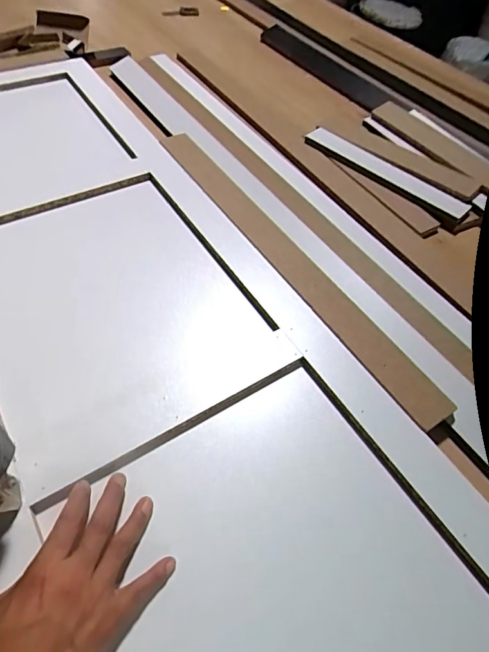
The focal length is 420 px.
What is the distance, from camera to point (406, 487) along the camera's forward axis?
405 millimetres

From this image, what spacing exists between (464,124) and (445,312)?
1.617 ft

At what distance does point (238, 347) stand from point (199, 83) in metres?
0.64

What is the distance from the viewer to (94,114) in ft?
2.58

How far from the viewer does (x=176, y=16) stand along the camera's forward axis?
115.0 cm

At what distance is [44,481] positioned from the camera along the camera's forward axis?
1.237 ft

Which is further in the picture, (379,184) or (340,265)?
(379,184)

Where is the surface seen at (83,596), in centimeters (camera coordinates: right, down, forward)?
(-11.6, 19.4, 30.4)

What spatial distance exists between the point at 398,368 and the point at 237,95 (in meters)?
0.70

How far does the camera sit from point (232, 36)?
114.9cm

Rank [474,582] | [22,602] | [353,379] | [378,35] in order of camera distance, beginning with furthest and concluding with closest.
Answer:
[378,35], [353,379], [474,582], [22,602]

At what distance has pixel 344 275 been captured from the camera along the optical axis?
54.8 cm

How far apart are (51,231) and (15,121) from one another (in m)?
0.34

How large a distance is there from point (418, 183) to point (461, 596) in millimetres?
582

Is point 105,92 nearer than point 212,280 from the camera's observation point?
No

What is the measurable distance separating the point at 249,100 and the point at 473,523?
854 millimetres

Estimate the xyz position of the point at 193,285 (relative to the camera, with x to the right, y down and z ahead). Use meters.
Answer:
(-0.068, -0.054, 0.560)

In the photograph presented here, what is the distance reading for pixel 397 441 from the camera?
1.382 ft

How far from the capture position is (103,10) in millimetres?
1048

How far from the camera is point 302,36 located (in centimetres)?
103.7

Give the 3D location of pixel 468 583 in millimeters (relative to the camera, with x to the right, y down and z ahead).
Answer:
(192, 221, 363)

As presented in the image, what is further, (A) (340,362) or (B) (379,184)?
(B) (379,184)

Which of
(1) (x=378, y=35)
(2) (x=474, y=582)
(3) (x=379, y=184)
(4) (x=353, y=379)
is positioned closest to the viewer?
(2) (x=474, y=582)
